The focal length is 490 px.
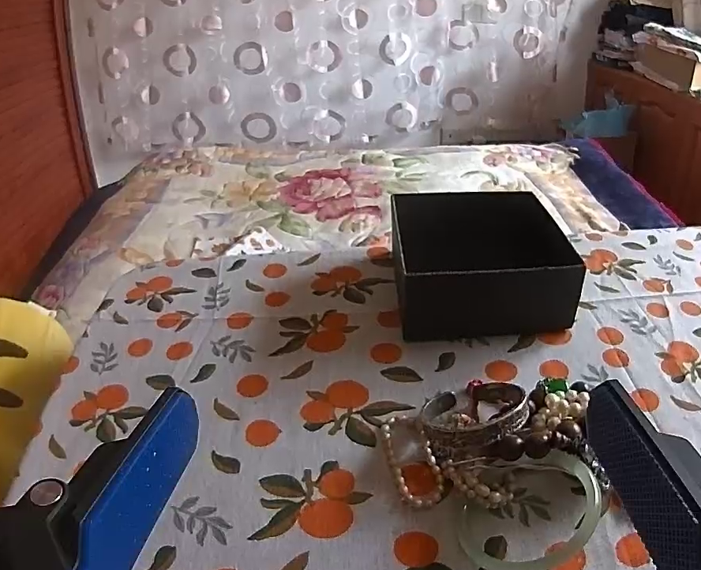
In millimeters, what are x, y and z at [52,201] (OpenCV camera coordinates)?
(-748, -192, 1035)

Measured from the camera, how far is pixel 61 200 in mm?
1082

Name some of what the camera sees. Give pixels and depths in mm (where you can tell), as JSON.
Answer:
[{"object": "floral bedspread", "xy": [315, 189], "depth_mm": 1244}, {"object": "pale green bangle", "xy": [531, 529]}, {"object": "open black box", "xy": [484, 264]}]

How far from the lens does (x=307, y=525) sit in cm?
22.5

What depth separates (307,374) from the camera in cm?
31.8

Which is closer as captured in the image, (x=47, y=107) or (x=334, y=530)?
(x=334, y=530)

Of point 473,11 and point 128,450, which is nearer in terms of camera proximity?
point 128,450

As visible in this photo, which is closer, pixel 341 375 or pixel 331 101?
pixel 341 375

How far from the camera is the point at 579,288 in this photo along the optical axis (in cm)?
30.9

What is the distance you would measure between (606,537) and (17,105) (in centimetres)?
121.9

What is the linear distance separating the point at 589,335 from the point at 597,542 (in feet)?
0.551

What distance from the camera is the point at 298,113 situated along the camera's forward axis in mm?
2084

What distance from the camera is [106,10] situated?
1.727 metres

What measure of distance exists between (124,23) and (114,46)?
0.120 metres

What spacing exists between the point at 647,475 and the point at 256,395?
260 millimetres

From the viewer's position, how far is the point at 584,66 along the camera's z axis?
2000 millimetres

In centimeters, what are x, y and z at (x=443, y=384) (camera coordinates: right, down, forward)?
(5.8, 6.4, 30.3)

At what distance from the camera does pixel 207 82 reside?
197.2cm
